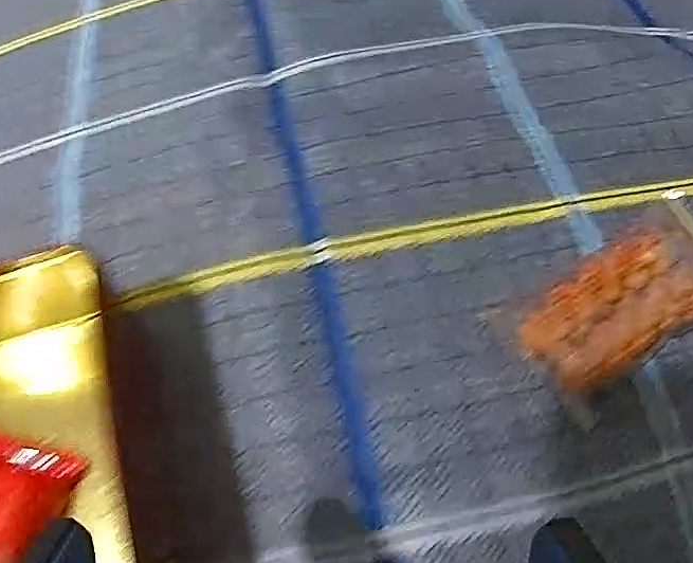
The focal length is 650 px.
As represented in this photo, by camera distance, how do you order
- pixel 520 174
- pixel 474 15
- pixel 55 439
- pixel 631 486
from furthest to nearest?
1. pixel 474 15
2. pixel 520 174
3. pixel 55 439
4. pixel 631 486

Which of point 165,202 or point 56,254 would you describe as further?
point 165,202

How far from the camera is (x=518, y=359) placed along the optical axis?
21.7 cm

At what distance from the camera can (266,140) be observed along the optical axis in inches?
11.12

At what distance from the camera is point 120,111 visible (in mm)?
306

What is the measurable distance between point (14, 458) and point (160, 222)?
0.371ft

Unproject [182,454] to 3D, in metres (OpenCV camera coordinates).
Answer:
(-0.055, 0.057, 0.207)

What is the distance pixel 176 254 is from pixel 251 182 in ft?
0.15

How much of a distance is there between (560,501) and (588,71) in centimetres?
20.8

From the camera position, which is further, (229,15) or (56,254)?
(229,15)

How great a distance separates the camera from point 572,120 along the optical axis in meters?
0.28

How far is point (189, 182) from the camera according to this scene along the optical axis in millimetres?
273

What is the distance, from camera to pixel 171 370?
22.5 cm

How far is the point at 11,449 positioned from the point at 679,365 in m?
0.24

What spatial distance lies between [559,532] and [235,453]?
0.13 metres

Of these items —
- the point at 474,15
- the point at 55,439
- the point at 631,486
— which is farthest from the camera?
the point at 474,15

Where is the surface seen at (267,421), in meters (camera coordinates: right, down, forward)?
(-0.026, 0.046, 0.211)

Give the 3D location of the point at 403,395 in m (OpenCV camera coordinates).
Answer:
(0.019, 0.037, 0.213)

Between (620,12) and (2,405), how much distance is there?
1.192 feet

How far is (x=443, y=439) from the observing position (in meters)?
0.20

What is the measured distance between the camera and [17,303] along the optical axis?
0.21 metres

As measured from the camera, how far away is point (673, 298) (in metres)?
0.20

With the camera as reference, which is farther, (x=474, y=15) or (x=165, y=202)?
(x=474, y=15)
